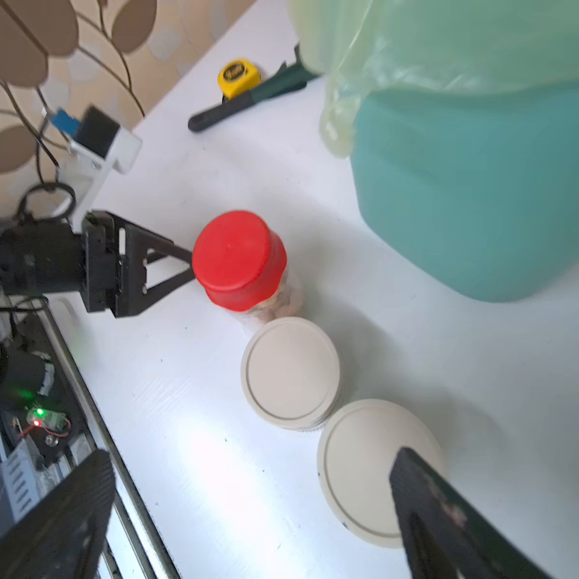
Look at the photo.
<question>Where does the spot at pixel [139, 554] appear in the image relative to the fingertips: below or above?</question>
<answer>The spot at pixel [139, 554] appears below the fingertips in the image.</answer>
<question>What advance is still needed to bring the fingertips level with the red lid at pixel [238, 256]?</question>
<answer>Something like 6.2 in.</answer>
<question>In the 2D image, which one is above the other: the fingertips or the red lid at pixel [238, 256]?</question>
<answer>In the 2D image, the red lid at pixel [238, 256] is above the fingertips.</answer>
